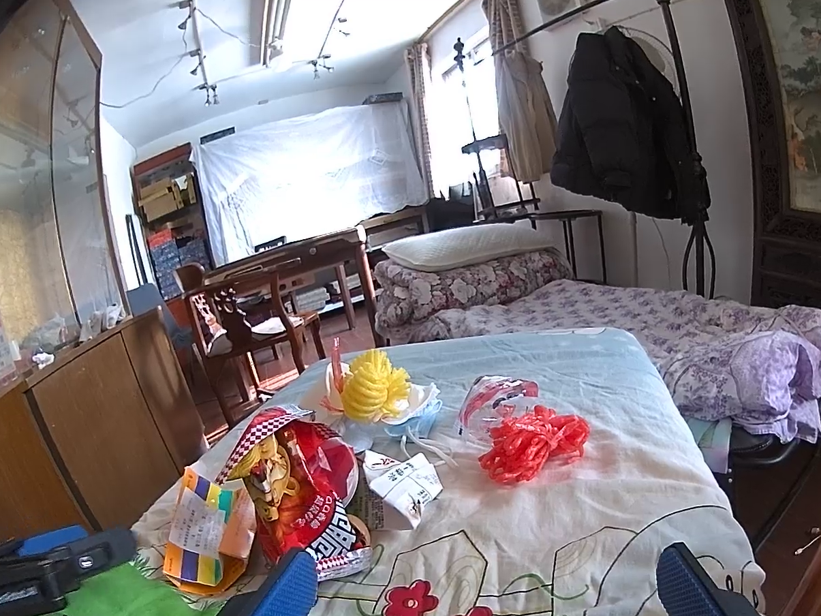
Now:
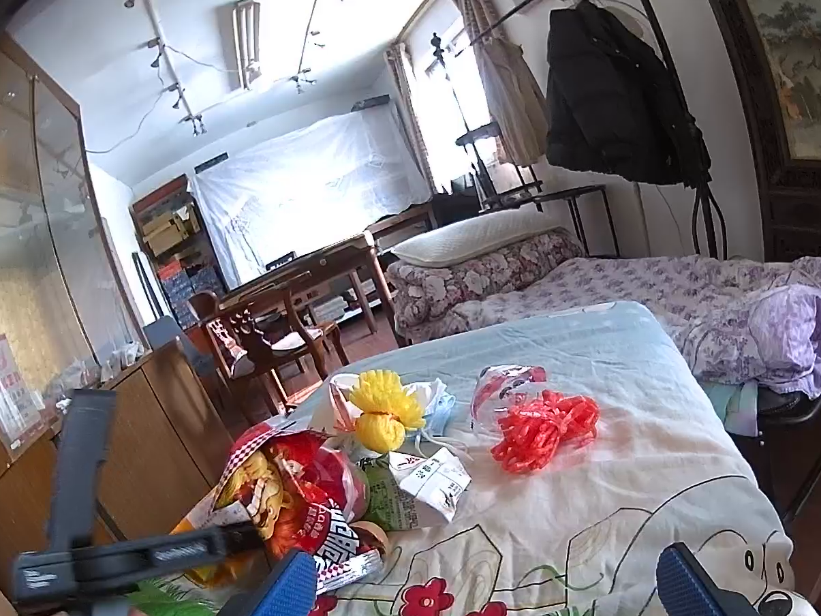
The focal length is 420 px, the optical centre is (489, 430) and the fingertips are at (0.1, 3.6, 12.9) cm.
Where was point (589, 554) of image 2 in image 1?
[574, 566]
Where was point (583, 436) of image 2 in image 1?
[570, 454]
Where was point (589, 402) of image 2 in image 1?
[580, 421]
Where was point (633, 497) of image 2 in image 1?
[618, 516]
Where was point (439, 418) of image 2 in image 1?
[425, 421]
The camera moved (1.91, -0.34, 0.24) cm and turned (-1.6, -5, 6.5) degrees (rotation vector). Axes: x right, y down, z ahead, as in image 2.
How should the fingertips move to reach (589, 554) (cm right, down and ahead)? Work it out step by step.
Match in image 1: (574, 566)
Lens distortion: small
Corrected for the turn = (574, 566) rotated by (1.6, 5, -6.5) degrees = (627, 543)
Shift in x = 627 - 589 = 38 px
Pixels from centre = 627 - 489 = 138 px
Depth = (focal length * move right - pixels from centre * move ahead) / shift = (420 * 1.91 - 138 * 0.24) / 38 = (802.2 - 33.12) / 38 = 769.08 / 38 = 20.2 cm
Right of the camera ≈ 5.1 cm
Down from the camera ≈ 6.3 cm
From the fingertips = (right, down, depth) - fingertips = (5.1, 6.3, 20.2) - (0.1, 3.6, 12.9) = (5.0, 2.7, 7.3) cm
Would closing now pinch that exact spot? no
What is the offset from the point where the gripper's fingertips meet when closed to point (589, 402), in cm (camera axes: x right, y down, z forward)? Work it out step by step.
Match in image 1: (580, 421)
Lens distortion: small
Corrected for the turn = (580, 421) rotated by (1.6, 5, -6.5) degrees = (617, 396)
Shift in x = 617 - 589 = 28 px
Pixels from centre = 617 - 489 = 128 px
Depth = (focal length * move right - pixels from centre * move ahead) / shift = (420 * 1.91 - 128 * 0.24) / 28 = (802.2 - 30.72) / 28 = 771.48 / 28 = 27.6 cm
Right of the camera ≈ 6.7 cm
Down from the camera ≈ -1.9 cm
From the fingertips = (right, down, depth) - fingertips = (6.7, -1.9, 27.6) - (0.1, 3.6, 12.9) = (6.6, -5.5, 14.7) cm
Would closing now pinch that exact spot? no
